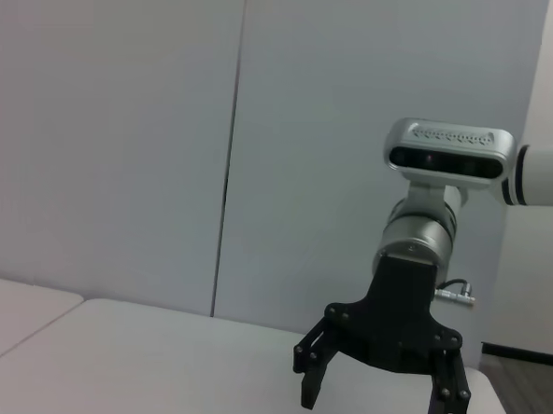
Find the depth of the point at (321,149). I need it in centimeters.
81.6 centimeters
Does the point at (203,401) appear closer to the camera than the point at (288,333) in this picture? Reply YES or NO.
YES
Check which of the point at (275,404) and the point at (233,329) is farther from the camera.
the point at (233,329)
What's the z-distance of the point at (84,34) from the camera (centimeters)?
83.6 centimeters
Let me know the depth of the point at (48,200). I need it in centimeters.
88.8 centimeters
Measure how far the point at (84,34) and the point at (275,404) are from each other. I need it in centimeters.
58.4 centimeters
